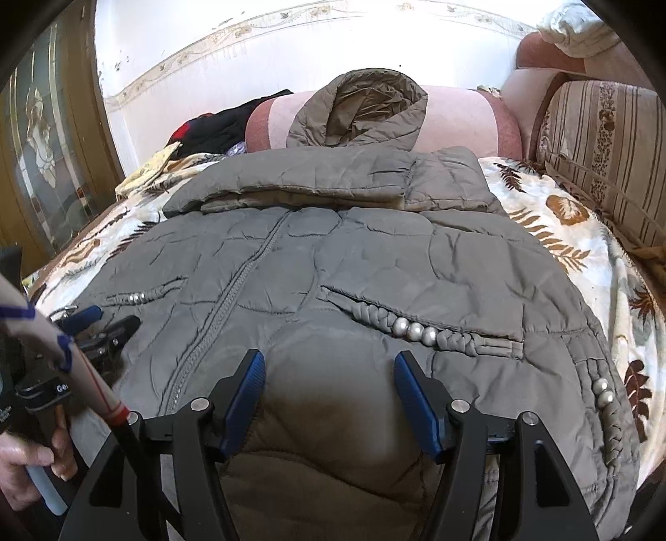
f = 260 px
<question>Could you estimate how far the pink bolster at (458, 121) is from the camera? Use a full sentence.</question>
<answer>From the lens, the pink bolster at (458, 121) is about 49cm away.</answer>
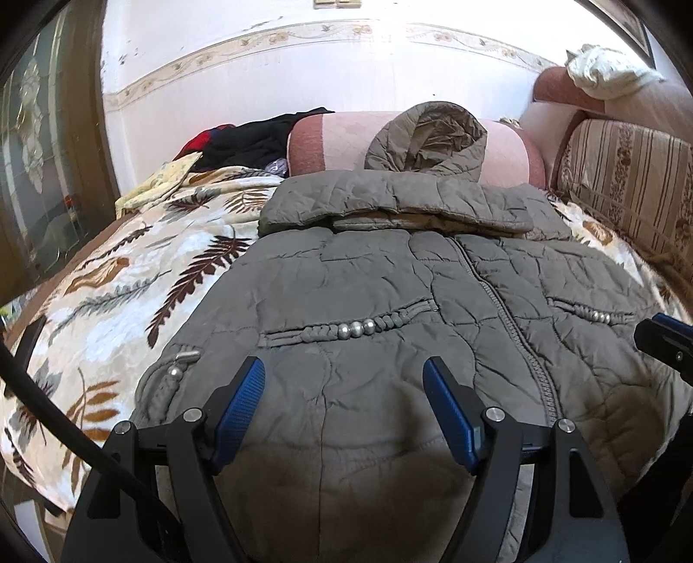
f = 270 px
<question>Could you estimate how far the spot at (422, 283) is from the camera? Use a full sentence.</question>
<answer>From the lens, the spot at (422, 283) is about 22cm away.</answer>
